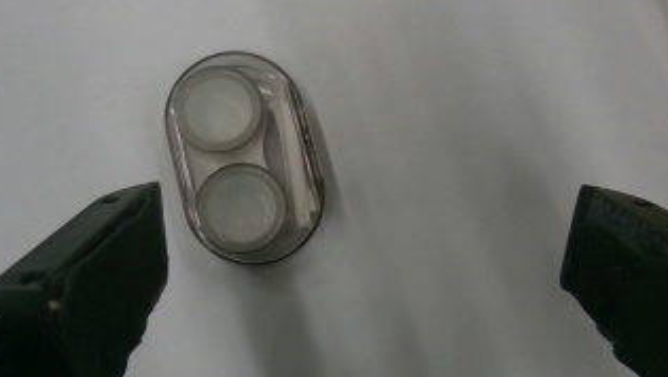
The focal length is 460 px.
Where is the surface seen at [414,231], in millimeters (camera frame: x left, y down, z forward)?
(-27, 14, 155)

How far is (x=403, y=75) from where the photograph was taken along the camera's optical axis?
0.531ft

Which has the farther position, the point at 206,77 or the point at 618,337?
the point at 206,77

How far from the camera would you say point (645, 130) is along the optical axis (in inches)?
6.73

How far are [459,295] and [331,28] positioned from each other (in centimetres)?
10.1

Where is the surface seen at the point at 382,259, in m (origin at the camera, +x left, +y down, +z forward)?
(-0.016, 0.023, 0.152)

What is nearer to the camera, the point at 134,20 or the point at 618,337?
the point at 618,337

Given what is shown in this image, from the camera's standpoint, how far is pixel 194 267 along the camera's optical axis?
0.471 feet

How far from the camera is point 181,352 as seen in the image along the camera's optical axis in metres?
0.140

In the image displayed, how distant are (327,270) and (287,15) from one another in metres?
0.088

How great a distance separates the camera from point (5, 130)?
0.141 meters

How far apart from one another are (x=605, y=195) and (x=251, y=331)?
10.5 centimetres

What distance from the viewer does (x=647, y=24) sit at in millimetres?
177

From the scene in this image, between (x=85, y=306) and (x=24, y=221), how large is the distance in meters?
0.095

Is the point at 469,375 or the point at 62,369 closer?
the point at 62,369

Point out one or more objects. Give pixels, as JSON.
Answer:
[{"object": "small clear oval case", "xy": [244, 170]}]

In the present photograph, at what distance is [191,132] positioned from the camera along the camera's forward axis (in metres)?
0.132

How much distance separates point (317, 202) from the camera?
135mm
